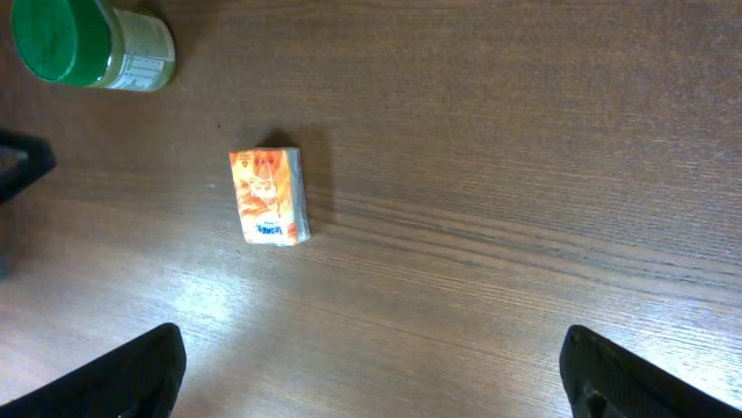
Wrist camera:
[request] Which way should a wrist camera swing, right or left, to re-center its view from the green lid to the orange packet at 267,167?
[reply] right
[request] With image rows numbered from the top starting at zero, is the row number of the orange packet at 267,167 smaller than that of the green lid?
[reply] no
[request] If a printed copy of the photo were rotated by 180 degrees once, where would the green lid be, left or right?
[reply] right
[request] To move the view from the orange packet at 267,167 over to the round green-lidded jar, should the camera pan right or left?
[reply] left
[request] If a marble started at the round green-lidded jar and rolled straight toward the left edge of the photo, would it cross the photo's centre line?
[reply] no
